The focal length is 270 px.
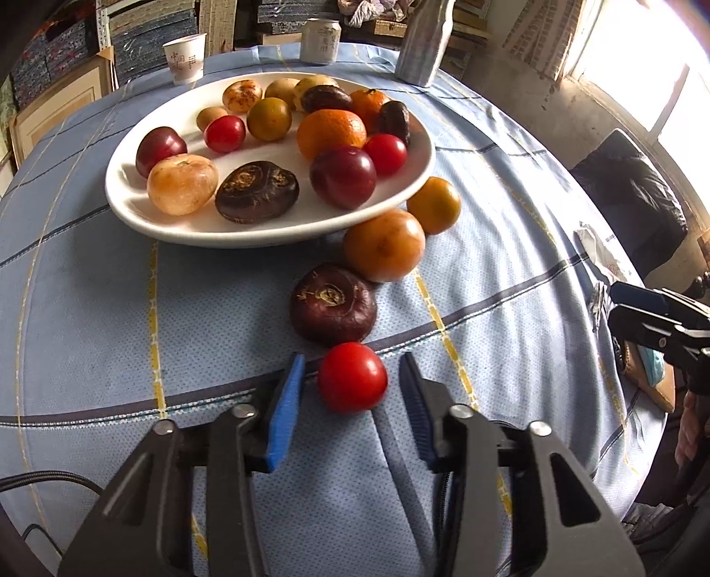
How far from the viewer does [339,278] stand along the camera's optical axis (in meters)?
0.129

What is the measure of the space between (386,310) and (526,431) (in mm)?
97

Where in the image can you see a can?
(320, 41)

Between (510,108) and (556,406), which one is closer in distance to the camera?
(556,406)

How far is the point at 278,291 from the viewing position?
0.468 ft

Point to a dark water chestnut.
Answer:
(333,303)

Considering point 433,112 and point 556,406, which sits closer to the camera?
point 556,406

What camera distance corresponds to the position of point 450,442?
6.8 centimetres

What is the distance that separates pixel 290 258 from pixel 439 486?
0.485 ft

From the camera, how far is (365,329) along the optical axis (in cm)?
12.4

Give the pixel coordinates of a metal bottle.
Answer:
(423, 42)

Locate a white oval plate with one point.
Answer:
(132,213)

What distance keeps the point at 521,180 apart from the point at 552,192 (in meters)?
0.079

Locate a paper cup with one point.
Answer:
(185, 58)

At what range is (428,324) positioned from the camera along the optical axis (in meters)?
0.148

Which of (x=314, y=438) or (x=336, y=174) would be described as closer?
(x=314, y=438)

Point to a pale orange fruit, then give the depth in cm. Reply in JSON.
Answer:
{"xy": [384, 245], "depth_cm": 12.7}

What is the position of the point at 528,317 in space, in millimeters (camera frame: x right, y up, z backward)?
(125, -17, -163)

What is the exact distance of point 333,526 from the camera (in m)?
0.091

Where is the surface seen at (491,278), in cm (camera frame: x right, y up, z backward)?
(9.7, 1.0, -17.2)

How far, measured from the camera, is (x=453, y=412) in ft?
0.247

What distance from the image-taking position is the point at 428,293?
0.158 m

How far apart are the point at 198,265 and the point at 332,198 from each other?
87 mm
